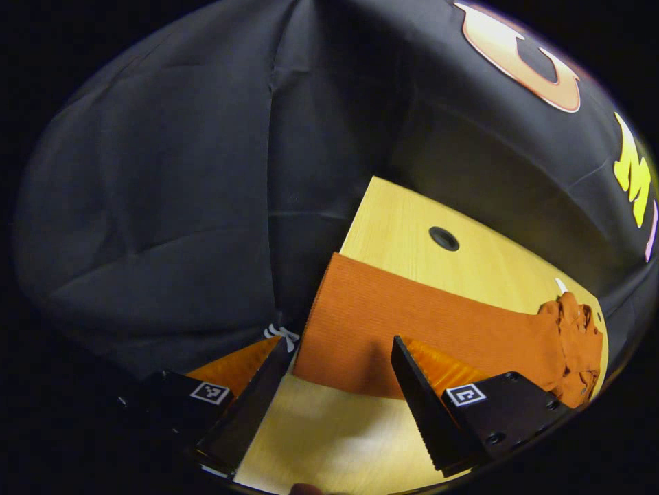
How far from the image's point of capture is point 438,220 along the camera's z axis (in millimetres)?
336

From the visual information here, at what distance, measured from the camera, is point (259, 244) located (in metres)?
0.435

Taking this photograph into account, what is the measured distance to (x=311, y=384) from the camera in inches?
4.83

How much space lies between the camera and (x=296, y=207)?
45.9cm

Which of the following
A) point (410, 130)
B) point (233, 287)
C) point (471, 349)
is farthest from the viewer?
point (233, 287)

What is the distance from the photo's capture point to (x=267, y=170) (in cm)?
36.5

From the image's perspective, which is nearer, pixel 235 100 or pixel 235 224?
pixel 235 100

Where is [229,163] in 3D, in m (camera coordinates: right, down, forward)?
(-0.170, -0.159, 0.318)

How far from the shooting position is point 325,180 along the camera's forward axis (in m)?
0.419

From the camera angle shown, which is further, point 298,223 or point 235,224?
point 298,223

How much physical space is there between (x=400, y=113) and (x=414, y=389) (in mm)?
403

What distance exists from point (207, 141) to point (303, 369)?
0.353m

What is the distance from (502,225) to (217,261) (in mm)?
591

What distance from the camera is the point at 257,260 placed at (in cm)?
44.6

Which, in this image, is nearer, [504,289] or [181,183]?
[504,289]

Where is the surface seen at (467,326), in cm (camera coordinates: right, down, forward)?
(13.8, 9.1, 17.8)

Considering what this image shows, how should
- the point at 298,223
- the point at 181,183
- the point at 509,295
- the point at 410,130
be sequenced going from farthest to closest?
the point at 298,223
the point at 410,130
the point at 181,183
the point at 509,295

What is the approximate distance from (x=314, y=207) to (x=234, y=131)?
0.245 metres

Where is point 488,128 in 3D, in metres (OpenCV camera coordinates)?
(0.256, -0.228, 0.239)

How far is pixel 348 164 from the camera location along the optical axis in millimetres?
393

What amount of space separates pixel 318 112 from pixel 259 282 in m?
0.408

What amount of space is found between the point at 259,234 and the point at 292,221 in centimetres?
8.6

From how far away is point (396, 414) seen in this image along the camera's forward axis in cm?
10.9
